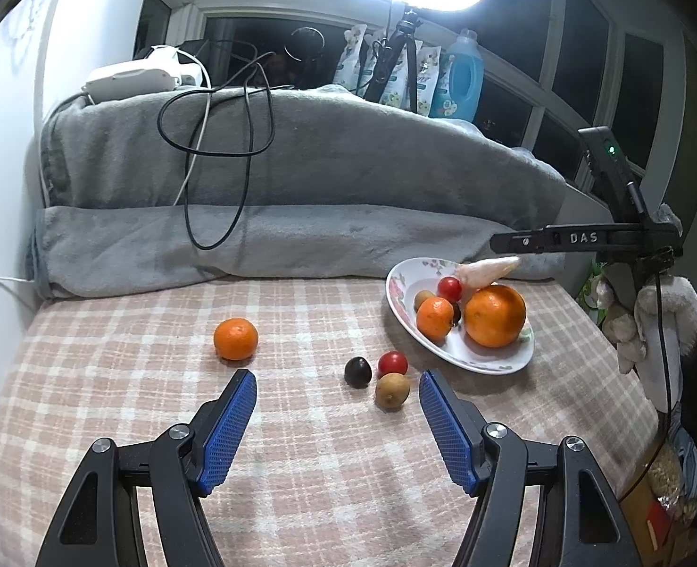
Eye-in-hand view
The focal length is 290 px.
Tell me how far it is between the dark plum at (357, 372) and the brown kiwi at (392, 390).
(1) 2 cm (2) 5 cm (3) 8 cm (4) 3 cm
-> (4)
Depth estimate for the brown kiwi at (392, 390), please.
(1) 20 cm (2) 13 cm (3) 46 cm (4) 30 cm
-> (1)
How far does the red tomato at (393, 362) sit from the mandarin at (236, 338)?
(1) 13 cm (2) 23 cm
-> (1)
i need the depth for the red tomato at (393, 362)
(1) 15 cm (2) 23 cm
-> (2)
